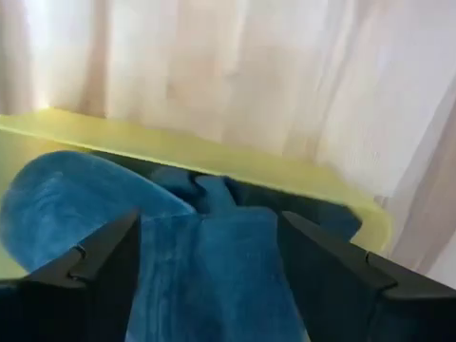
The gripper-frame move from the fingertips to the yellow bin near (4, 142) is 133 millimeters to the left, 7 millimeters up and 96 millimeters forward.
